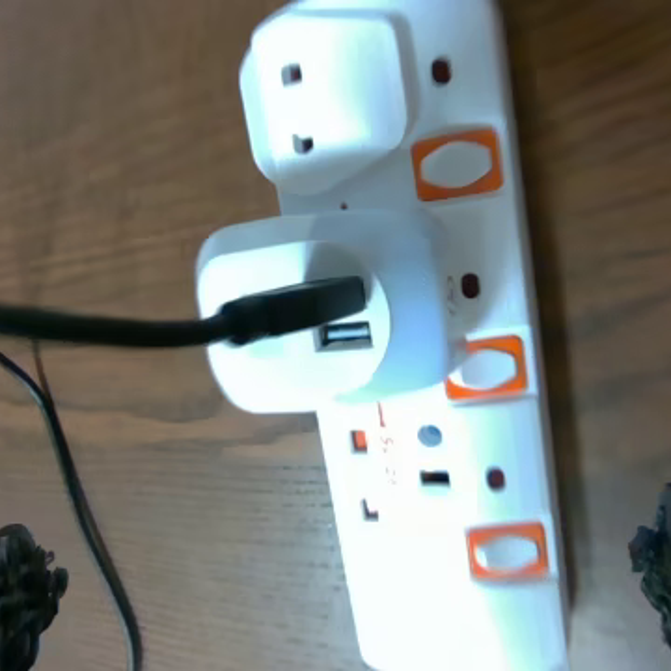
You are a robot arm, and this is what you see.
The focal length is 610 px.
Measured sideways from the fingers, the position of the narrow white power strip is 3.2 cm right.
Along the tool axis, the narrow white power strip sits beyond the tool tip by 7.0 cm.
